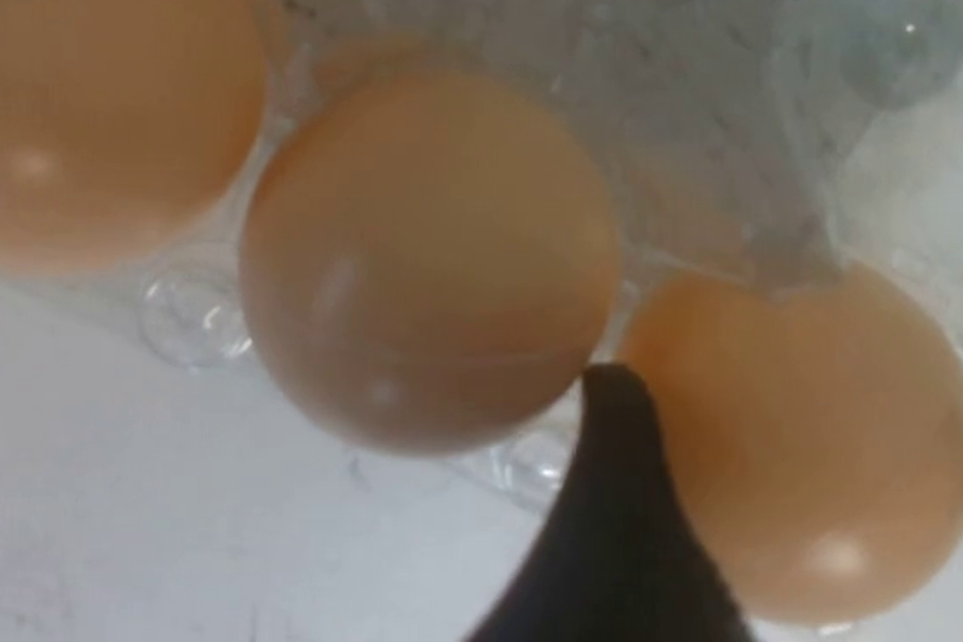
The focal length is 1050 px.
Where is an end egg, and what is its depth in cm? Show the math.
Location: (812, 443)
Endpoints: (762, 291), (894, 605)
Apparent span = sqrt((894 - 762)**2 + (605 - 291)**2) = 341 px
True span ~ 3.9 cm
Depth = focal length * true span / apparent span = 1050 * 3.9 / 341 = 12.0 cm
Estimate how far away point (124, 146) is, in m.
0.11
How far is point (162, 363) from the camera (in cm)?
16.7
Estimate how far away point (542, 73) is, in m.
0.15
